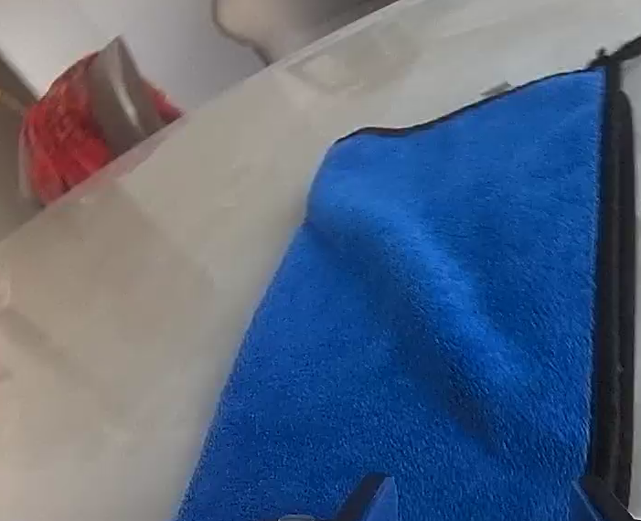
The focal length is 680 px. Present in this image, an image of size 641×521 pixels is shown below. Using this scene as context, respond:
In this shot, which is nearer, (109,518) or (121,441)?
(109,518)

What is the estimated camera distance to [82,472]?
39.7 cm

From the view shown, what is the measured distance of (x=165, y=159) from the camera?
784 millimetres

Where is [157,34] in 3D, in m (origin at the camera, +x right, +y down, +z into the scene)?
(-0.452, -0.596, 1.716)

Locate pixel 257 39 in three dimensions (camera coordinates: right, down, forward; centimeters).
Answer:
(-14.3, -44.9, 135.1)

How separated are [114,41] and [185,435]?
117.4 cm

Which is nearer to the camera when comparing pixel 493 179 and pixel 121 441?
pixel 493 179

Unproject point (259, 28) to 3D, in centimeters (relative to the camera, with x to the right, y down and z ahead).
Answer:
(-14.0, -46.7, 133.3)

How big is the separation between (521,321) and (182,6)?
161.6 cm

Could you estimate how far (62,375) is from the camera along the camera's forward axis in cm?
53.2

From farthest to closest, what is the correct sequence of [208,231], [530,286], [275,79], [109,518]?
1. [275,79]
2. [208,231]
3. [109,518]
4. [530,286]

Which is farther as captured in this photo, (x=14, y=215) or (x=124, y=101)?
(x=14, y=215)

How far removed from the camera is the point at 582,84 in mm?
312

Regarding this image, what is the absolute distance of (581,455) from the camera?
0.579 ft

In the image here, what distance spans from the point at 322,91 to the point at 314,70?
0.08 meters

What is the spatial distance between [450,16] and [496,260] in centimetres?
35.9

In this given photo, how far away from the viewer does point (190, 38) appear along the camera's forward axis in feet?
5.56

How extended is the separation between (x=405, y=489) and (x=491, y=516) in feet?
0.12

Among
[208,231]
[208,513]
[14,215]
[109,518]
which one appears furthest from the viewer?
[14,215]

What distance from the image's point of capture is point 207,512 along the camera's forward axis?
263 millimetres

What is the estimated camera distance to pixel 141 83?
132.9cm

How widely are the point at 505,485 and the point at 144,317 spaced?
357 mm

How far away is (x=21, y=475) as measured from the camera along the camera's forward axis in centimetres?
45.9
